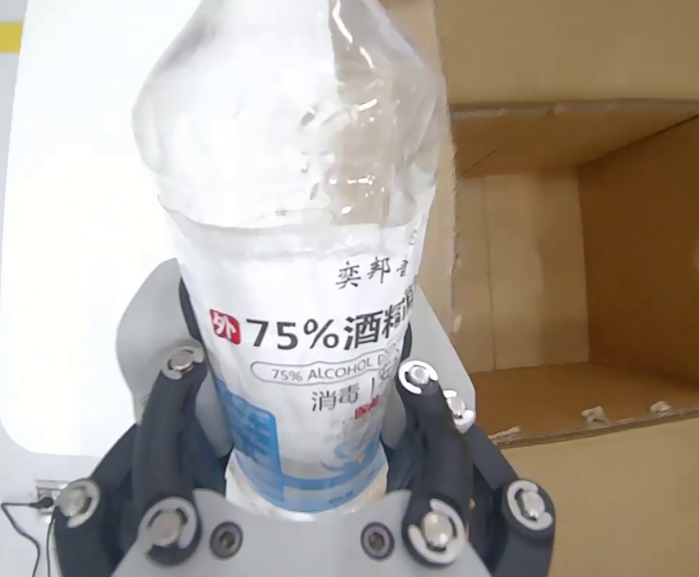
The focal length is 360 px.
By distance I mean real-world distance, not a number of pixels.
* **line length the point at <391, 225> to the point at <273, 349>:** 3.7cm
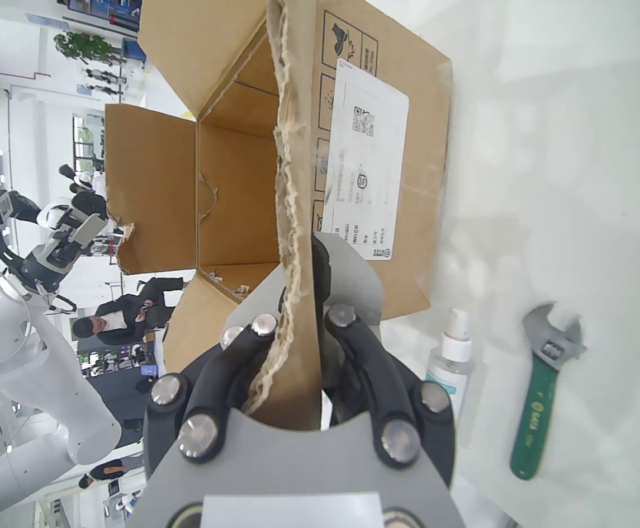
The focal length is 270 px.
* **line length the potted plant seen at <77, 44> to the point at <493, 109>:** 677.6cm
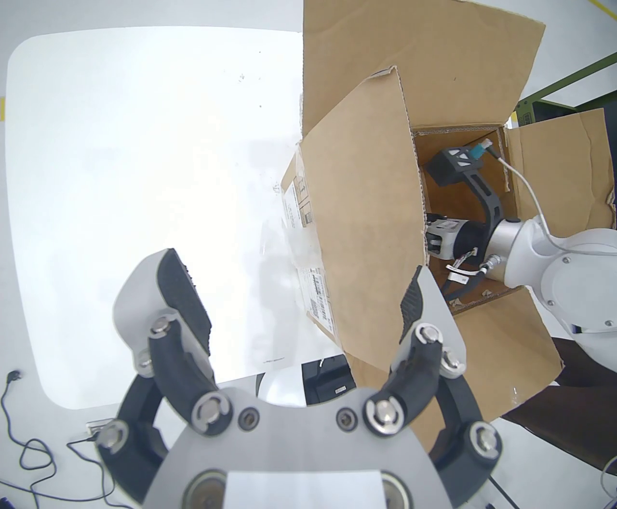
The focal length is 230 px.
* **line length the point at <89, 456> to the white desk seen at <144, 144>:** 122.9cm
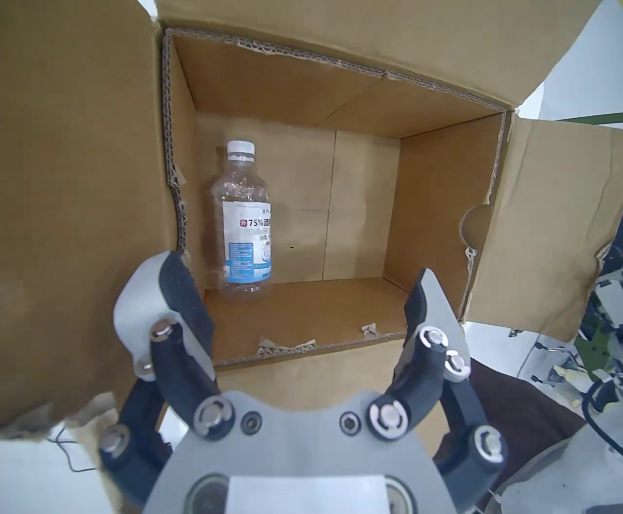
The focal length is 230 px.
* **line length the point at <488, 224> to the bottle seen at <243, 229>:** 26.4cm
